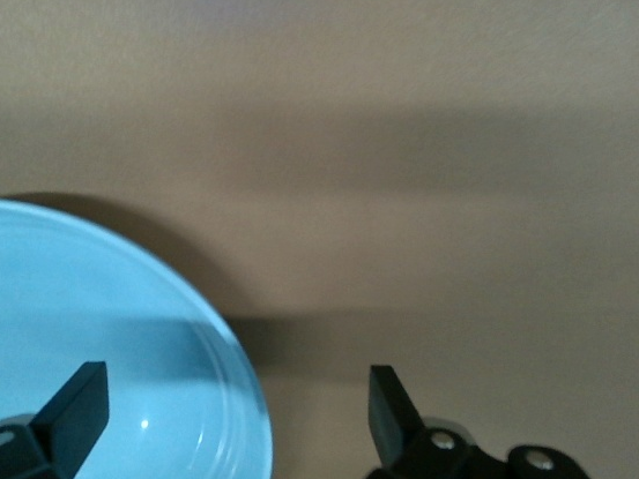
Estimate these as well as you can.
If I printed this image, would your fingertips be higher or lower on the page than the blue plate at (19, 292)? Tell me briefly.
The fingertips are lower in the image.

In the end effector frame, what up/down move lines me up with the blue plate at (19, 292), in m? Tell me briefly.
Estimate: 0.03 meters up.

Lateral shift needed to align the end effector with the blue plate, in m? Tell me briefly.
0.09 meters left to line up with the blue plate.

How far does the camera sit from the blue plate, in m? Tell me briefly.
Approximately 0.17 meters.

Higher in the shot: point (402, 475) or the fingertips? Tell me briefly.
The fingertips are higher in the shot.

